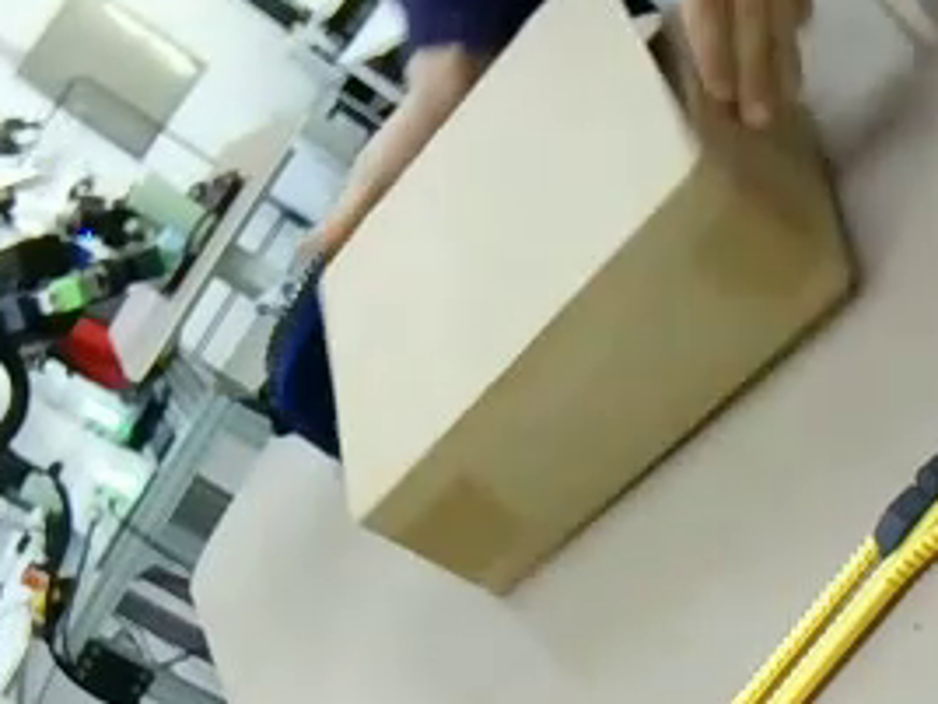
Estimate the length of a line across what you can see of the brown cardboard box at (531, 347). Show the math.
Actual size ≈ 23.8 cm
Edges: (382, 530), (724, 113)
Size in the image = √((724 - 382)² + (530 - 113)²) = 539 px
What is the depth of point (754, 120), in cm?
50.5
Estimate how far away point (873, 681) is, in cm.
38.8
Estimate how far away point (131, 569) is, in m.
2.26
